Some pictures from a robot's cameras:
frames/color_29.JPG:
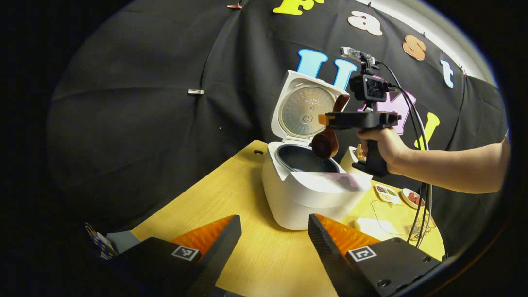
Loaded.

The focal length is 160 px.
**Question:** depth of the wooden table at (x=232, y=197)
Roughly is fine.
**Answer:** around 42 centimetres

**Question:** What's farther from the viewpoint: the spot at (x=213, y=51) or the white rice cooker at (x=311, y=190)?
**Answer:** the spot at (x=213, y=51)

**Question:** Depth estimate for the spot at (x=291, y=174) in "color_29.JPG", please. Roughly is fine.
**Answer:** around 29 centimetres

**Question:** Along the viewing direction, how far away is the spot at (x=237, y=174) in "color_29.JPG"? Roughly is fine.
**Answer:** around 53 centimetres

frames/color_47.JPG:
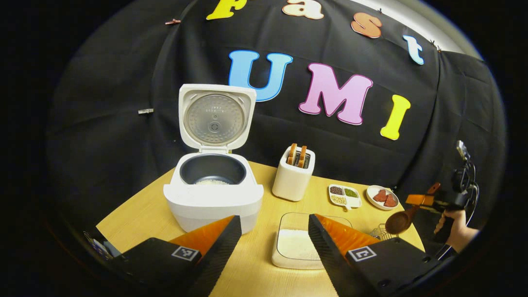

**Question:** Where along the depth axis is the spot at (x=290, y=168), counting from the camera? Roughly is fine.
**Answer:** around 51 centimetres

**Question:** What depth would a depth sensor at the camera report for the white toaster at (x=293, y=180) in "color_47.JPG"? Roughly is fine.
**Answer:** around 52 centimetres

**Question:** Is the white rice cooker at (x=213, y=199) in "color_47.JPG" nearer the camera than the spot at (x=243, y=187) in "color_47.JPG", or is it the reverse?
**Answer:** the white rice cooker at (x=213, y=199) in "color_47.JPG"

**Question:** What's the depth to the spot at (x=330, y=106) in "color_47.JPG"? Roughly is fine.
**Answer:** around 69 centimetres

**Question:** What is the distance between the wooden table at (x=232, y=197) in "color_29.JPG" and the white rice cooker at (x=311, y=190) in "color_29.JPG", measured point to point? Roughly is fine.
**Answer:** around 24 centimetres

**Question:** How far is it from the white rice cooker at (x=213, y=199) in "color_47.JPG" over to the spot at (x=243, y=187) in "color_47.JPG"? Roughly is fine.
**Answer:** around 7 centimetres

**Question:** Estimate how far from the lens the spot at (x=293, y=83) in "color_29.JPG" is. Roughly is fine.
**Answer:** around 40 centimetres

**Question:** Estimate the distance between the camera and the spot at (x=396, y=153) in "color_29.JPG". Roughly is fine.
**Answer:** around 19 centimetres

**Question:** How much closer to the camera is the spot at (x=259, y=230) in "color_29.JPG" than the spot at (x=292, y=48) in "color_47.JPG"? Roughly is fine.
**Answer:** 28 centimetres

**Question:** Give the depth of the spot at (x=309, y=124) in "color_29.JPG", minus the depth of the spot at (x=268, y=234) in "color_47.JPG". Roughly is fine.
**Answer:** 11 centimetres

